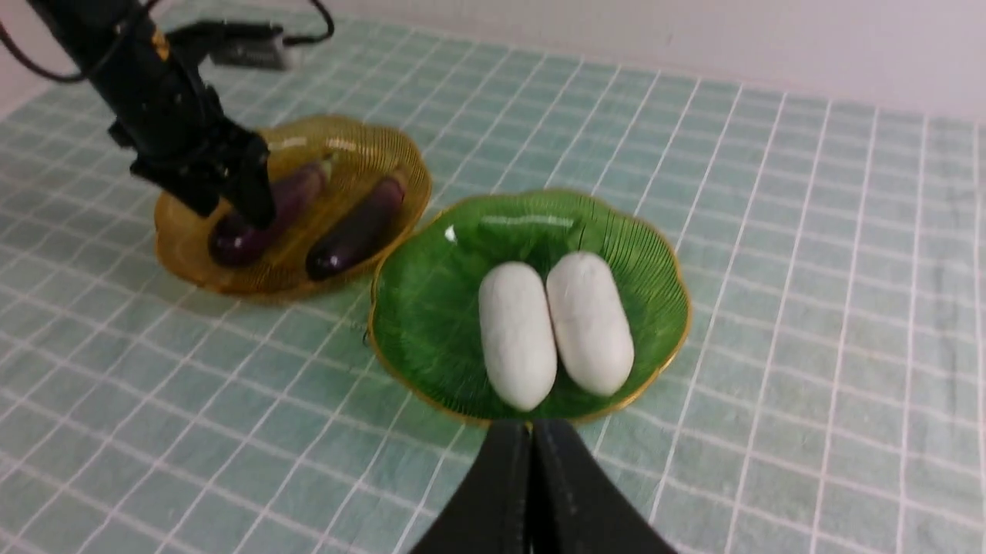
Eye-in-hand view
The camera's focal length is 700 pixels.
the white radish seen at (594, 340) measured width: 2.1 inches
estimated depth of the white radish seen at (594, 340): 19.5 inches
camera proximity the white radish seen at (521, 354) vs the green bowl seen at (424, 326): The white radish
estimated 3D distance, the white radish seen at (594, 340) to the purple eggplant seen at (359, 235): 9.3 inches
